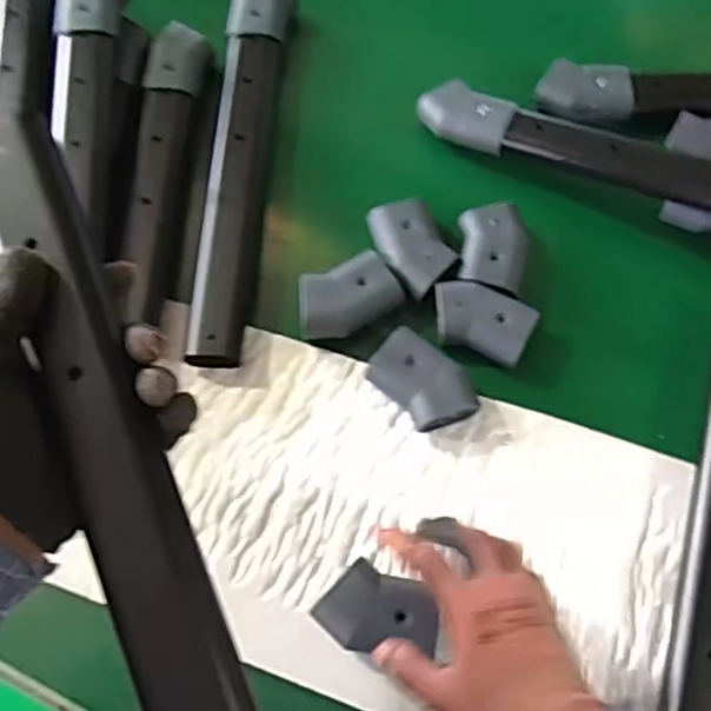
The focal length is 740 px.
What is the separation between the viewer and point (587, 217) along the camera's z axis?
25.79 inches

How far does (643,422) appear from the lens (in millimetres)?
582

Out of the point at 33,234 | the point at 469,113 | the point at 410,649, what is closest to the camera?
the point at 33,234

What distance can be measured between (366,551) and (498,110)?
0.389 metres

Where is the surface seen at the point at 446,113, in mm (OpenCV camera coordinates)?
(80, -212, 647)

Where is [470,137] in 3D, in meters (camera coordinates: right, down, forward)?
(0.099, -0.188, 0.638)

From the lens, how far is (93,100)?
0.617 m

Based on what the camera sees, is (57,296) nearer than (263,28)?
Yes

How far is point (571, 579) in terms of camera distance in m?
0.515

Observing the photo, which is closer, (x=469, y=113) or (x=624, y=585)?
(x=624, y=585)

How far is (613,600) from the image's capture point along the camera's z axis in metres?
0.512

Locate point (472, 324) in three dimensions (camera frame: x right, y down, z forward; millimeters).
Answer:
(90, -24, 566)

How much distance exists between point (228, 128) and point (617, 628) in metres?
0.501

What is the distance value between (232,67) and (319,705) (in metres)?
0.537

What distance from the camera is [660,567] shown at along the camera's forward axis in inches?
20.46

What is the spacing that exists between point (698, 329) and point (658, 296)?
0.140ft

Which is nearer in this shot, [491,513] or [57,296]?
[57,296]

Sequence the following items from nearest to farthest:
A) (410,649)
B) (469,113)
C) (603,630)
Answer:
1. (410,649)
2. (603,630)
3. (469,113)

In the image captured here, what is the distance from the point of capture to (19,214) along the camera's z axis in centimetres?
34.6

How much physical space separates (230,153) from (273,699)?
0.430 meters

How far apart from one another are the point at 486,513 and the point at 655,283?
0.258 meters

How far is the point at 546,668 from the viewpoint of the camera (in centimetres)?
38.0

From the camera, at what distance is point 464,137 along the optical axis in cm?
64.0
